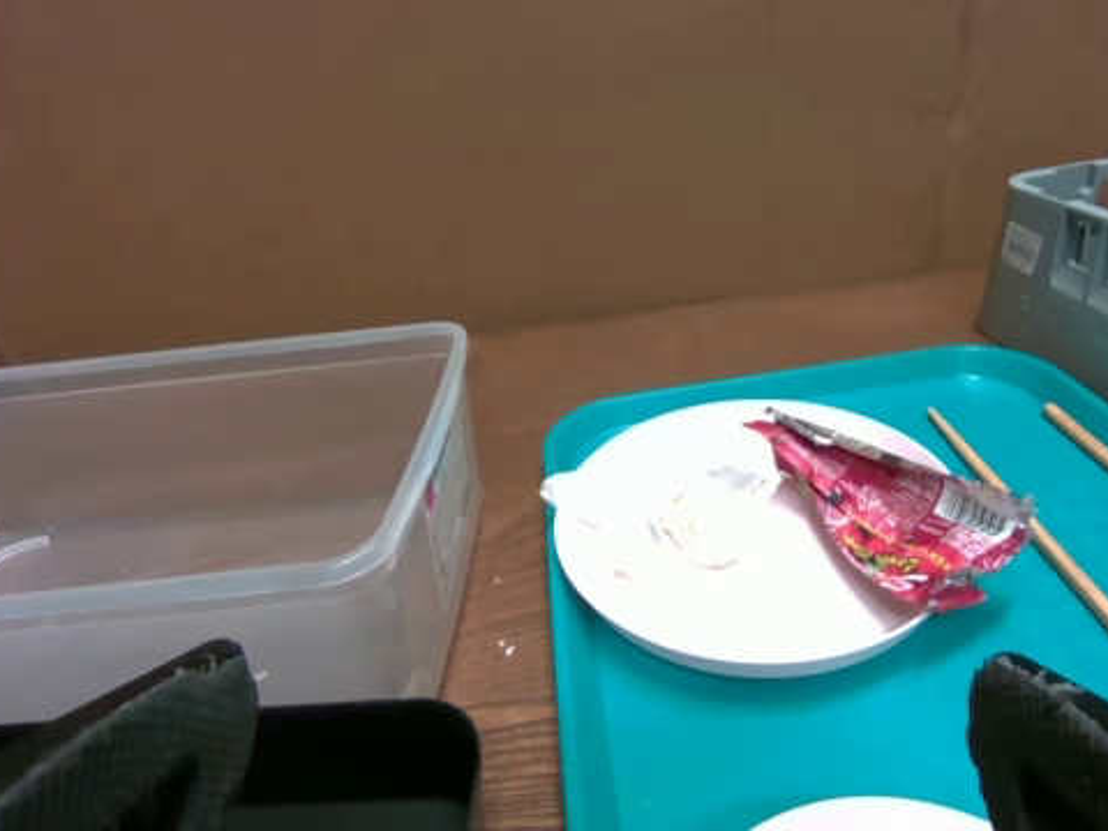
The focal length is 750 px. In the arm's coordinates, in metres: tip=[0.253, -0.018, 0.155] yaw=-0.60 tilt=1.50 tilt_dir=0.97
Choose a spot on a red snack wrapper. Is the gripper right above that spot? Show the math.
Red snack wrapper: pixel (929, 529)
Spot straight below the gripper: below the image
Gap right in the image ≈ 0.117 m
Gap up in the image ≈ 0.177 m
Image right, in the arm's axes = (cos(yaw), sin(yaw)) = (cos(-0.60), sin(-0.60)) = (0.825, -0.565)
Image up, in the arm's axes = (-sin(yaw), cos(yaw)) = (0.565, 0.825)
Move = gap right × image right + gap up × image up = 0.117 × (0.825, -0.565) + 0.177 × (0.565, 0.825) = (0.197, 0.080) m
Target = tip + move = (0.253, -0.018) + (0.197, 0.080) = (0.450, 0.062) m
Distance to move = √(0.197² + 0.080²) = 0.213 m
Lined up (within 0.02 m)? 0.213 ≥ 0.02, so no
